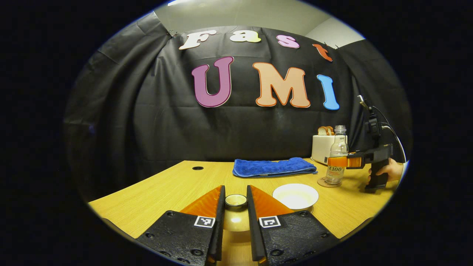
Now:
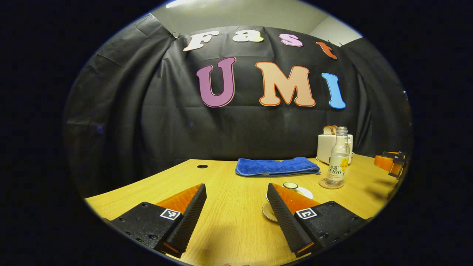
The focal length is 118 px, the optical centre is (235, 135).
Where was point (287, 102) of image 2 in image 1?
[283, 103]
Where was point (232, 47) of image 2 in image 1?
[230, 46]
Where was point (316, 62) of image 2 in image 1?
[312, 64]
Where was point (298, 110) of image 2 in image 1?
[294, 111]
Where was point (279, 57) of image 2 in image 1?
[276, 58]
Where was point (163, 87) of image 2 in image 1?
[157, 86]
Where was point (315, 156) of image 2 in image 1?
[309, 156]
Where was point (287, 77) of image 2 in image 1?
[283, 78]
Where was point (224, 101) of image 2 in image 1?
[220, 101]
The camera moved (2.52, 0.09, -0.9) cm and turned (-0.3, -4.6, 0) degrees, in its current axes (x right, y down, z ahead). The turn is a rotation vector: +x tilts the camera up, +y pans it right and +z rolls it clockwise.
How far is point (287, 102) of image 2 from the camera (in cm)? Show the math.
In image 1: (283, 103)
Lens distortion: too large to triangulate
Estimated depth ~ 57.6 cm
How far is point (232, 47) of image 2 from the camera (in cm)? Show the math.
In image 1: (230, 46)
Lens distortion: too large to triangulate
Estimated depth ~ 59.2 cm
